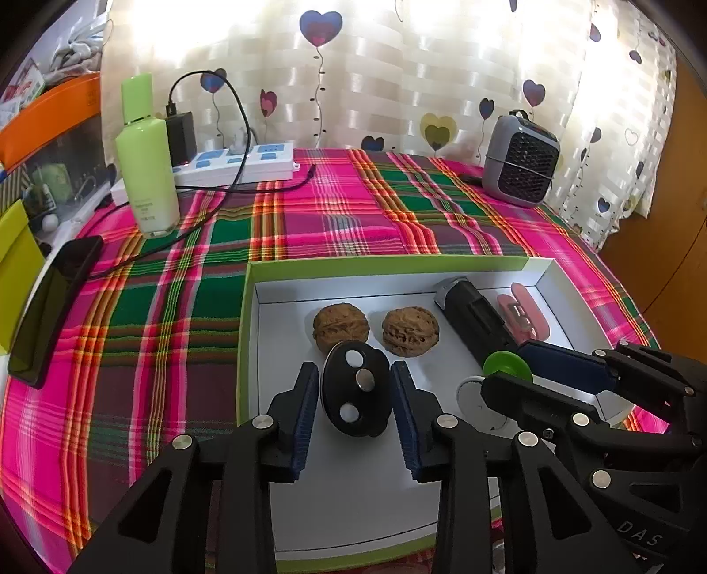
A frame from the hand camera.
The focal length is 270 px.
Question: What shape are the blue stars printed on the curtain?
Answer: They're hearts, not stars.

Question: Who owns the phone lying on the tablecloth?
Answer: The photo can't tell us that.

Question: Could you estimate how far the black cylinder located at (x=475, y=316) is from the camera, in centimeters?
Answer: About 15 cm

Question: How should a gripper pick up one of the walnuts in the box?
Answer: Close the jaws gently around its sides, firmly enough to stop it rolling but not enough to crack the shell.

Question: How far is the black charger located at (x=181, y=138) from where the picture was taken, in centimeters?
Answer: About 23 cm

